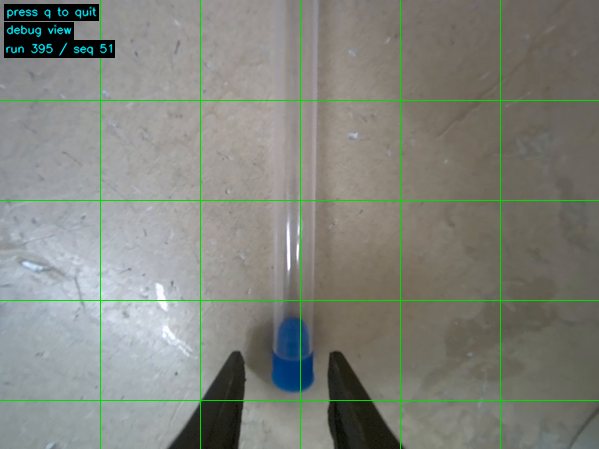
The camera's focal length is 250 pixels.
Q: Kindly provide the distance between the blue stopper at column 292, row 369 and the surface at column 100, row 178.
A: 9.2cm.
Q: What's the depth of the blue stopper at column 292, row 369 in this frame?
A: 9.2cm.
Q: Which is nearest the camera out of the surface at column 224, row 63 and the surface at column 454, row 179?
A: The surface at column 224, row 63.
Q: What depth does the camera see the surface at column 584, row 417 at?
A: 13.9cm.
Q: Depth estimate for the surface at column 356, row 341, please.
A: 10.9cm.
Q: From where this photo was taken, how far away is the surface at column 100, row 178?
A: 8.3cm.
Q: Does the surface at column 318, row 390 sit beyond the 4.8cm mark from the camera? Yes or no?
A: Yes.
